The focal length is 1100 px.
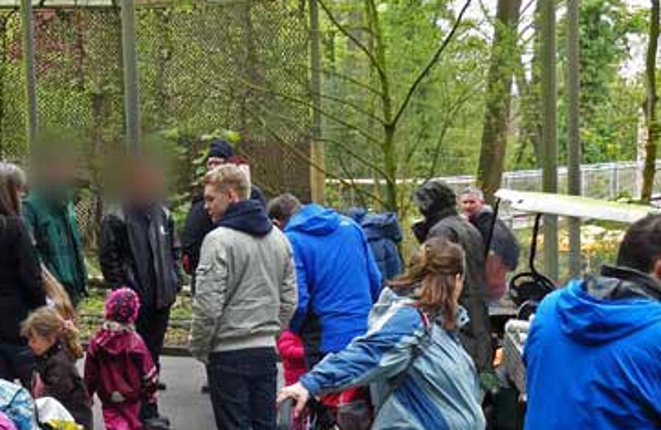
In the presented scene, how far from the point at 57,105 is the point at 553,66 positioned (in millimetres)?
4071

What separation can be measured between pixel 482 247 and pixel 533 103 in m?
2.53

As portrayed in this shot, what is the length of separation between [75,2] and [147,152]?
2.90m

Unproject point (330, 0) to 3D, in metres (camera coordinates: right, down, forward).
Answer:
(0.00, -1.78, 9.13)

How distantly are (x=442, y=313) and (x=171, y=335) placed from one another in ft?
22.7

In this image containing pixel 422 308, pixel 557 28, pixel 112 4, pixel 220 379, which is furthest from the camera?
pixel 112 4

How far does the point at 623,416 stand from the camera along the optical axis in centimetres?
311

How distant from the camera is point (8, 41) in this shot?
10900 millimetres

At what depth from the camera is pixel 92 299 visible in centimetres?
1189

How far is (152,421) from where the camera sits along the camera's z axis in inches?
319

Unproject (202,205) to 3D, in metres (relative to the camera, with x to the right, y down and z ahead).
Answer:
(-0.95, -0.07, 8.24)

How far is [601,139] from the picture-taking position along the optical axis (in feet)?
76.9

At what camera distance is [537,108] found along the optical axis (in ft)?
29.4

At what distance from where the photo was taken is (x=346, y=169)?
8.90 meters

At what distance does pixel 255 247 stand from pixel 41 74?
4796 millimetres

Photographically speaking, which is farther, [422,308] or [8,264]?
[8,264]

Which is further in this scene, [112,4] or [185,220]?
[112,4]

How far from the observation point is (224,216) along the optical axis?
19.2 ft

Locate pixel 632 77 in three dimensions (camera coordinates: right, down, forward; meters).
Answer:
(6.38, -2.90, 23.01)

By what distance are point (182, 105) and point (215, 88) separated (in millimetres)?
312

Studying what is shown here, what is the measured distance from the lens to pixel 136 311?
721 centimetres

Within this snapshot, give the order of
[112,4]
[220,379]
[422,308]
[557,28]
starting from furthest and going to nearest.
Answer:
[112,4] > [557,28] > [220,379] > [422,308]

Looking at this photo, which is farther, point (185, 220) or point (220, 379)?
point (185, 220)
